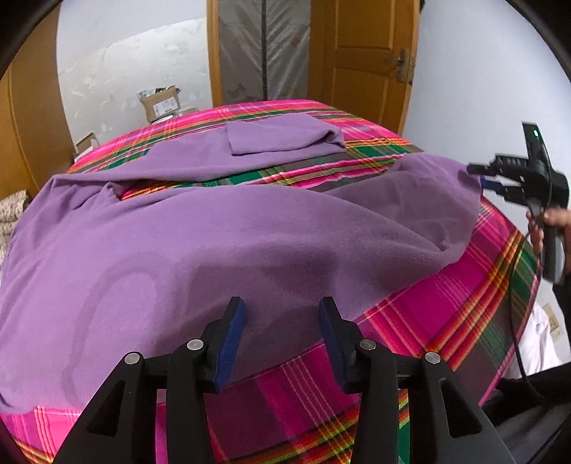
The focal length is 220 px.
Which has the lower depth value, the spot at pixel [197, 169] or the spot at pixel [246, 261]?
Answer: the spot at pixel [246, 261]
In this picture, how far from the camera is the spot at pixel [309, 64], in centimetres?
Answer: 134.6 cm
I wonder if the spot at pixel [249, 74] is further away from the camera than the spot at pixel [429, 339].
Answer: yes
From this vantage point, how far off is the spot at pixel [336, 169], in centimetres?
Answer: 25.4 cm
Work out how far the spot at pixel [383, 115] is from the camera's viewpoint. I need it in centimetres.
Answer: 93.3 cm
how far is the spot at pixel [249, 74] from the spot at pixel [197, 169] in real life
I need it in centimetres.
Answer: 159.4 cm
